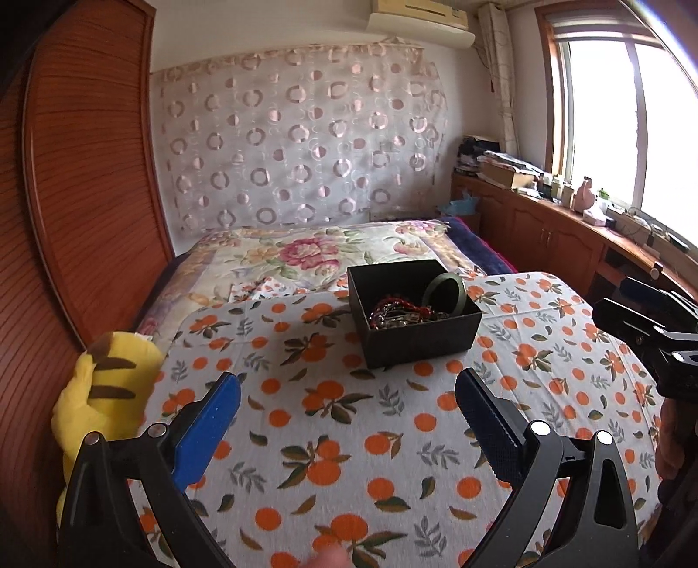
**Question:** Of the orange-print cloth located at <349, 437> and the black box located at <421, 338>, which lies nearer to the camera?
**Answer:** The orange-print cloth.

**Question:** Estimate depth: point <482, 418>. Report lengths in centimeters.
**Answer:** Approx. 8.0 cm.

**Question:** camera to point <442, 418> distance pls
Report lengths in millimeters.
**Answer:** Approx. 222 mm.

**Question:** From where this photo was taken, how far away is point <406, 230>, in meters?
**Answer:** Approx. 1.355 m.

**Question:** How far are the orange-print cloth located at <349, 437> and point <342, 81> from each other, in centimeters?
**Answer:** Approx. 217.0 cm.

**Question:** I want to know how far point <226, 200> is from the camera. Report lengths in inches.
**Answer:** Approx. 73.5 in.

